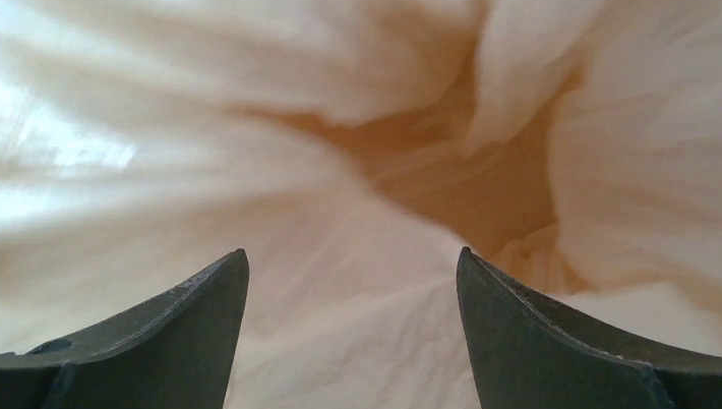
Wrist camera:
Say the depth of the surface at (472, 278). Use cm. 13.1 cm.
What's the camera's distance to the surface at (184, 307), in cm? 9.4 cm.
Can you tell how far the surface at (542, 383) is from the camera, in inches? 3.3 in.
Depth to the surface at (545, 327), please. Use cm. 8.5 cm.
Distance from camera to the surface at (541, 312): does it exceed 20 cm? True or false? False.
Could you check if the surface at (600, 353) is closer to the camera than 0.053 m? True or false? False.
